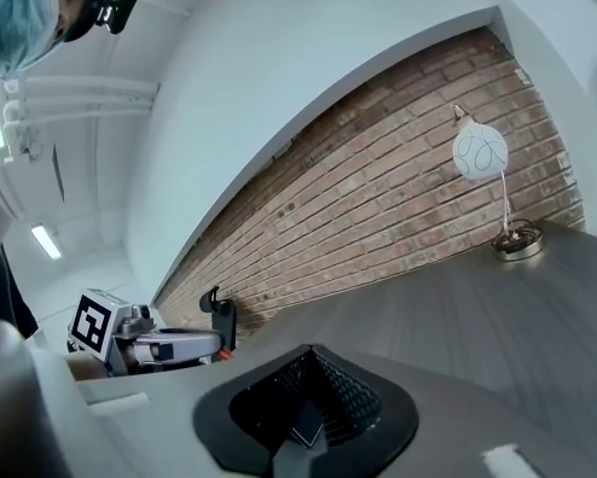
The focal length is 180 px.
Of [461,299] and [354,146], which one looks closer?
[461,299]

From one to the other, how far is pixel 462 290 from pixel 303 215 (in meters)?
0.63

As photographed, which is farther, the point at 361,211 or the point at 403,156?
the point at 361,211

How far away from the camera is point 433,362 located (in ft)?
0.66

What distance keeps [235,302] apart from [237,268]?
313mm

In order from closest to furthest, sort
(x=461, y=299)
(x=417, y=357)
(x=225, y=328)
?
(x=417, y=357) → (x=461, y=299) → (x=225, y=328)

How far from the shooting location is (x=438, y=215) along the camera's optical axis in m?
0.50

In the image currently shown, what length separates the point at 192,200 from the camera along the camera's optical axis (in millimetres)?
1040

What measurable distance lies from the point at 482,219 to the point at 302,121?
69.9 centimetres

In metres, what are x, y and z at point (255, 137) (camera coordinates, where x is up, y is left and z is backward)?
(0.405, 0.173, -0.678)

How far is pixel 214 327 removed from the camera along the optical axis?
1.21 metres

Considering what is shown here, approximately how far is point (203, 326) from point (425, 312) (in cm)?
220.1

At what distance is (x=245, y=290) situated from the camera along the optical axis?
1.16m

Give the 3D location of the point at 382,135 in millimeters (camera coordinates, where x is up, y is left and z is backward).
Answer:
(361, -280, -549)

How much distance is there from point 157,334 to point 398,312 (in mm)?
481

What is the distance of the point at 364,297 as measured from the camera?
1.925ft

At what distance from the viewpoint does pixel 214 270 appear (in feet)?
4.37

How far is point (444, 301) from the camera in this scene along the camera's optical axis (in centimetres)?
32.4

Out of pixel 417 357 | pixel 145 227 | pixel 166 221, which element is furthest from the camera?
pixel 145 227

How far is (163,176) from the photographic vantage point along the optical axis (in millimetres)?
1240

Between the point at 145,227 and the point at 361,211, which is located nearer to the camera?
the point at 361,211

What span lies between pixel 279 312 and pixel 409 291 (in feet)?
2.25

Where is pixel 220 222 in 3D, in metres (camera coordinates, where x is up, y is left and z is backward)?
(0.109, 0.502, -1.143)
